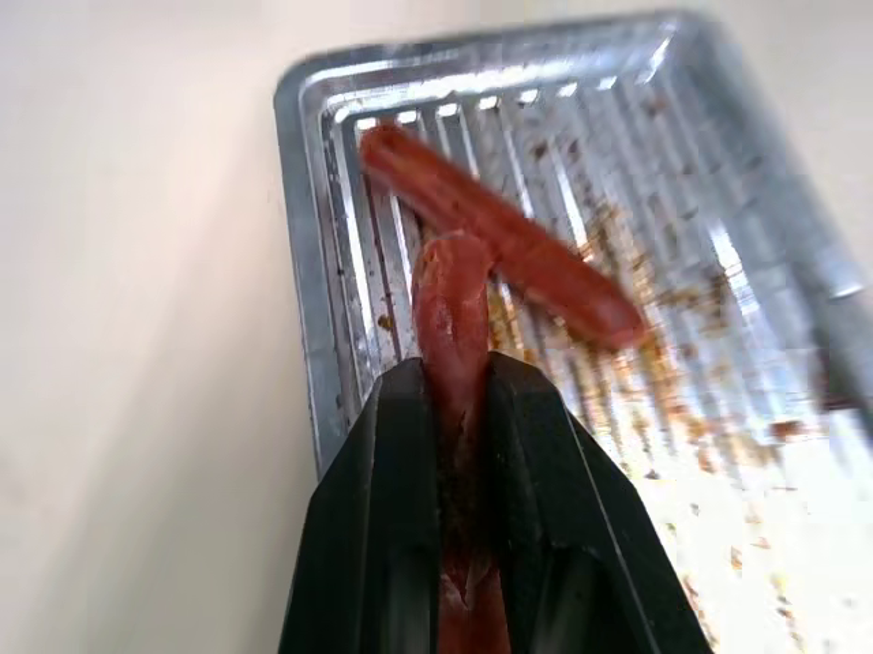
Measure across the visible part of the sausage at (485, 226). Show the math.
Real span ~ 9.3 cm
Opposite edges: (364, 136), (640, 341)
Span in the image = sqrt((640 - 364)**2 + (341 - 136)**2) = 344 px
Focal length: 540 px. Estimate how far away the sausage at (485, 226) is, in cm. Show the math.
Distance from the camera = focal length * real span / span in the image = 540 * 9.3 / 344 = 14.6 cm
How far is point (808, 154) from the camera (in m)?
0.160
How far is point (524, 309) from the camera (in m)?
0.146
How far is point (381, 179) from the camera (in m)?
0.154
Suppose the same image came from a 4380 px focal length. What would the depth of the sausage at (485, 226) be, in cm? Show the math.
Distance from the camera = focal length * real span / span in the image = 4380 * 9.3 / 344 = 118.4 cm
